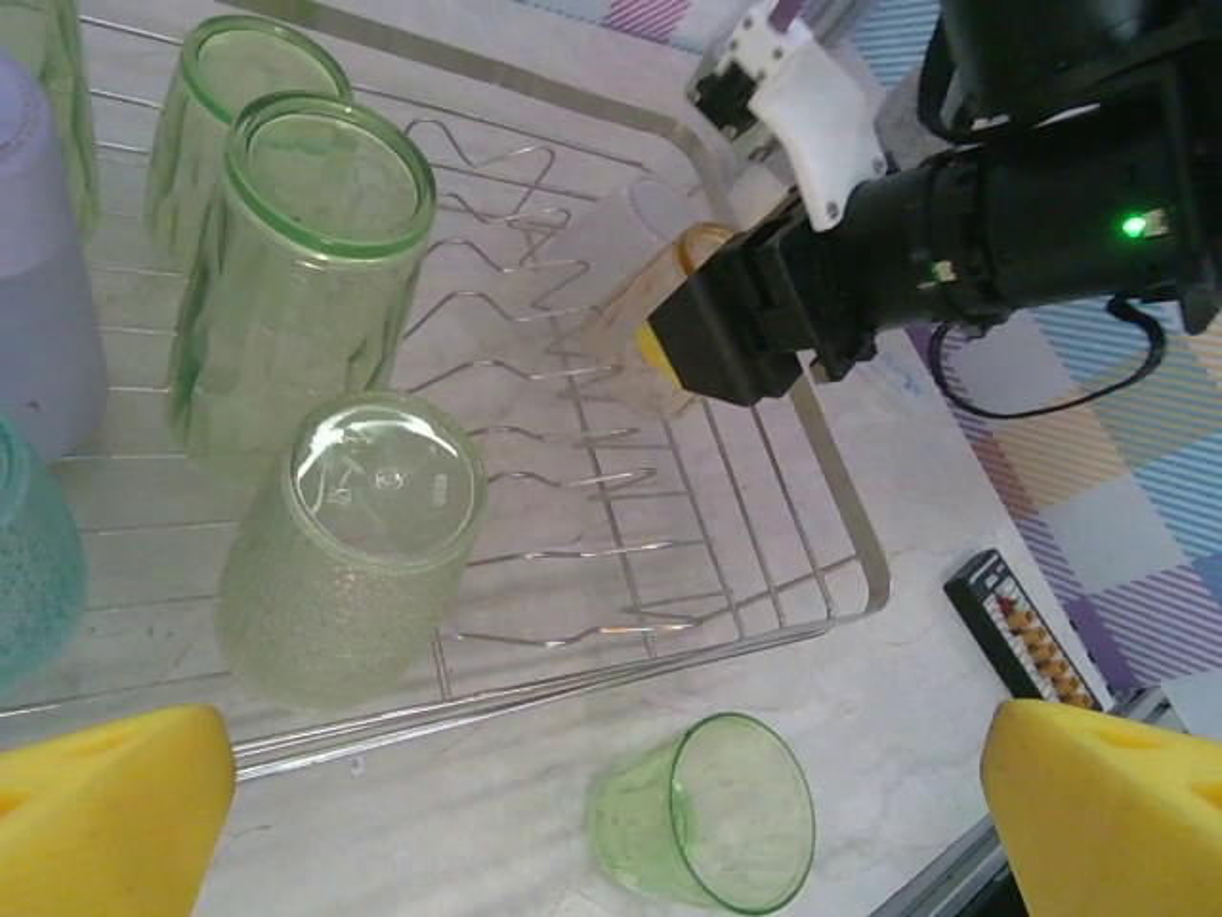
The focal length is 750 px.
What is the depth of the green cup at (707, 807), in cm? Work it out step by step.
True span ~ 9.6 cm
Edges: (600, 786), (813, 829)
Span in the image = sqrt((813 - 600)**2 + (829 - 786)**2) = 217 px
Distance = focal length * true span / span in the image = 750 * 9.6 / 217 = 33.2 cm
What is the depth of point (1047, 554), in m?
0.717
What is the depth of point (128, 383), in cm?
32.2
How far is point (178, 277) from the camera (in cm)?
35.6
